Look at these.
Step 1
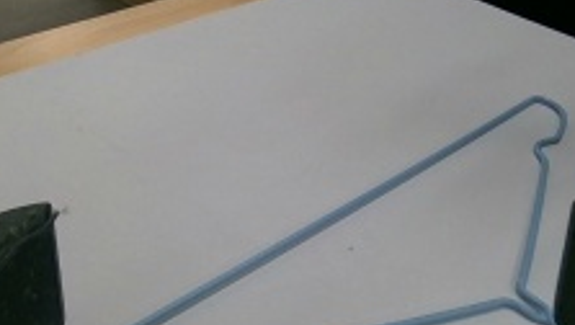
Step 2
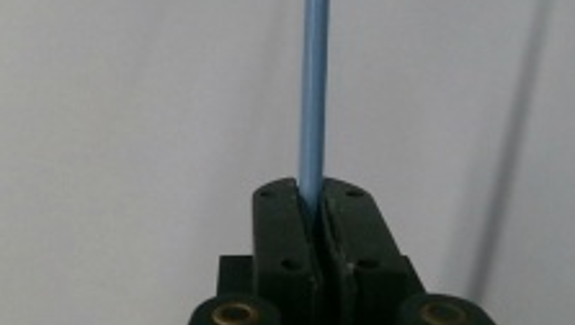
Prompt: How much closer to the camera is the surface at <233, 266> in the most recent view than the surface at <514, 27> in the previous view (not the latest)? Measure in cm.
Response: 47.2 centimetres

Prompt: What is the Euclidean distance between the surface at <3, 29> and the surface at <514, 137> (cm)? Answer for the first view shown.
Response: ~169.5 centimetres

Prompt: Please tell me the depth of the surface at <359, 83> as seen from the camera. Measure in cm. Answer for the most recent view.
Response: ~18.1 centimetres

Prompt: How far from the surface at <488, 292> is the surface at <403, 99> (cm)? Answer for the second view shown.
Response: ~6.1 centimetres

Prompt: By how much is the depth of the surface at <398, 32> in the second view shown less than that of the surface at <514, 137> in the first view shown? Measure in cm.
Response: 23.3 centimetres

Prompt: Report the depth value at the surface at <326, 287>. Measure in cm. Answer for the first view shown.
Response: ~28.9 centimetres

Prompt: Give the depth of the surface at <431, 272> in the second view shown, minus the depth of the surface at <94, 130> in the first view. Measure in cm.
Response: -22.5 centimetres

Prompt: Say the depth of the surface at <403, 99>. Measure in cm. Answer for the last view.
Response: ~17.1 centimetres

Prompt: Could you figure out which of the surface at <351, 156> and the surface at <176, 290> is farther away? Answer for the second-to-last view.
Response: The surface at <351, 156>

